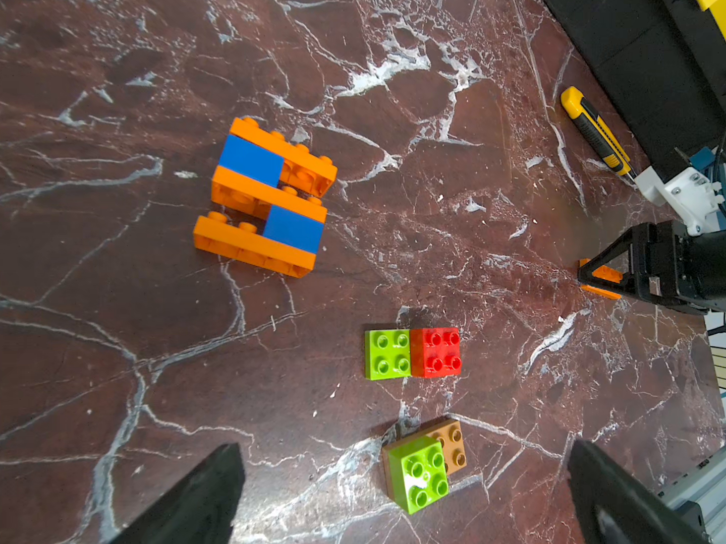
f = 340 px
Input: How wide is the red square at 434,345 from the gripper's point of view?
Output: Approximately 3.6 cm.
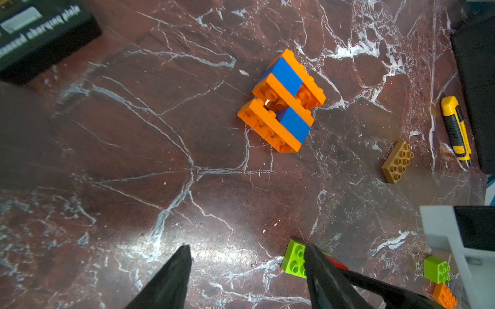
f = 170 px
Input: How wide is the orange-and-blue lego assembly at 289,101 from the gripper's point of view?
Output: Approximately 6.7 cm.
